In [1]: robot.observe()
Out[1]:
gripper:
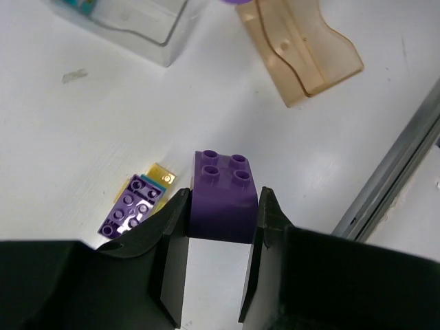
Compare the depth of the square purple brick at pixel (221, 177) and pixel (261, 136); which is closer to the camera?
The square purple brick at pixel (221, 177)
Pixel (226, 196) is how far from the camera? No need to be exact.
About 5 in
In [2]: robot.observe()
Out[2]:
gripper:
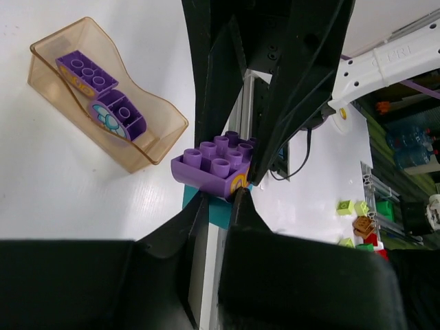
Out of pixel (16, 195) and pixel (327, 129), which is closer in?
Pixel (16, 195)
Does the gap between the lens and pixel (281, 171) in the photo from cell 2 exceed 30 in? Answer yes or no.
No
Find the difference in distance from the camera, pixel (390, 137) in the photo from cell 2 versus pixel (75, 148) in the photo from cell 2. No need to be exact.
About 156 in
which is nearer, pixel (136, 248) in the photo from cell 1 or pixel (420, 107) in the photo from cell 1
Pixel (136, 248) in the photo from cell 1
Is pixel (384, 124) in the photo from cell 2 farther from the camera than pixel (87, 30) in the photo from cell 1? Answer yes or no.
Yes
